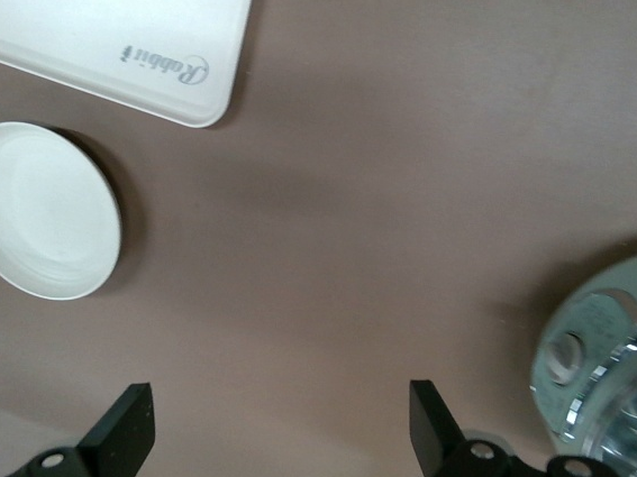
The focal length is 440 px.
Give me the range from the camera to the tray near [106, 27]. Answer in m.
0.397 meters
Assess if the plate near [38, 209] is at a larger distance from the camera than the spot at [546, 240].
yes
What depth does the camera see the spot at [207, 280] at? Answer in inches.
18.6 inches
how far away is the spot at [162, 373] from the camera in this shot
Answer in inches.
20.9 inches
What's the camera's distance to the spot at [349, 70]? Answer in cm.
37.3 centimeters
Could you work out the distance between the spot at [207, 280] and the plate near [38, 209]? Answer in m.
0.209 meters
